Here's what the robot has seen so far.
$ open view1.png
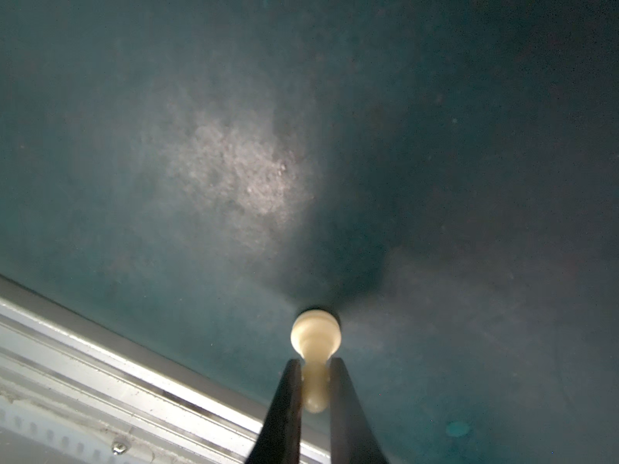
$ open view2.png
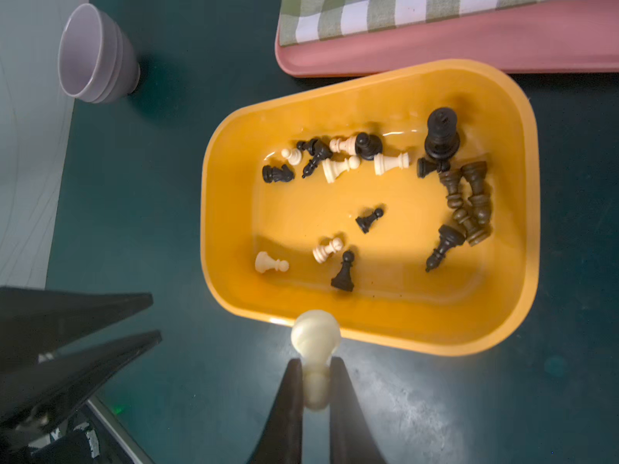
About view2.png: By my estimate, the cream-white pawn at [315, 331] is 9.9 cm from the camera.
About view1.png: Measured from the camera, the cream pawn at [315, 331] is 10.9 cm away.
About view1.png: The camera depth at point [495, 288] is 10.1 cm.
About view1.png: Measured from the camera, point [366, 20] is 7.1 cm away.
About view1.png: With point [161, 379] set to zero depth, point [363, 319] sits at -3.1 cm.
